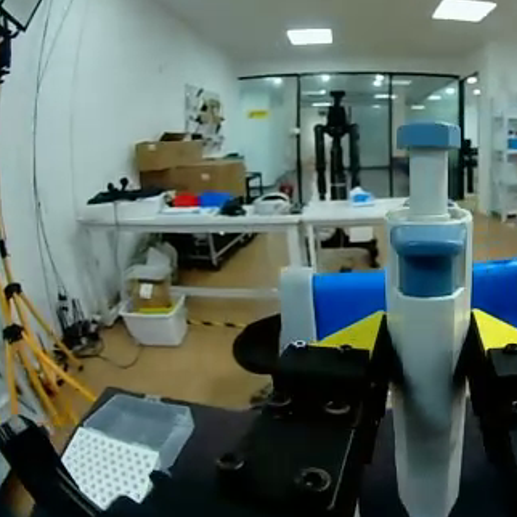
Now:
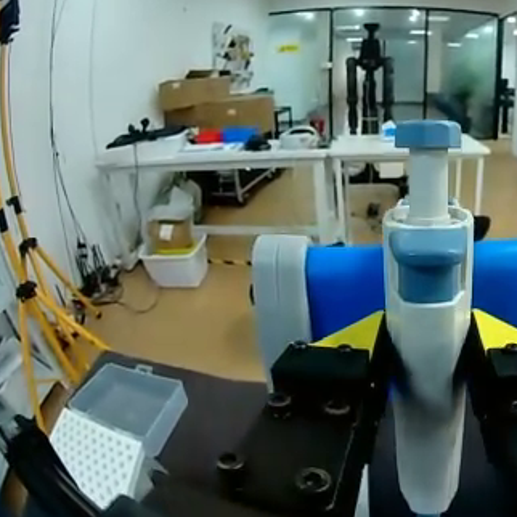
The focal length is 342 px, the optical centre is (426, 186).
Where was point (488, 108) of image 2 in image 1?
[453, 169]
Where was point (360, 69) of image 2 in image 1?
[327, 136]
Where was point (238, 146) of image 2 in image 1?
[215, 211]
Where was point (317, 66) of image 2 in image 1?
[285, 132]
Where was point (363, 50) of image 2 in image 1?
[330, 117]
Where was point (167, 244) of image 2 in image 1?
[147, 303]
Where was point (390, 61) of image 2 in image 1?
[356, 128]
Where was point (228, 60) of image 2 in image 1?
[200, 123]
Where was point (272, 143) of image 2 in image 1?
[246, 208]
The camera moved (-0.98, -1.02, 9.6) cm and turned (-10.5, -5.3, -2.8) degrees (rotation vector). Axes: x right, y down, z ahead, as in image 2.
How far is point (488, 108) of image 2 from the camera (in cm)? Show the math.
Match in image 1: (453, 169)
Lens distortion: small
With the camera's turn undone = (453, 169) rotated by (10.5, 5.3, 2.8) degrees = (489, 106)
Disparity in y = 106 - 108 = -2 px, too small to triangulate
Depth ≈ 582.5 cm
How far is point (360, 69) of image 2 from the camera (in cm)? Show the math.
Match in image 1: (327, 136)
Lens distortion: too large to triangulate
Depth ≈ 290.2 cm
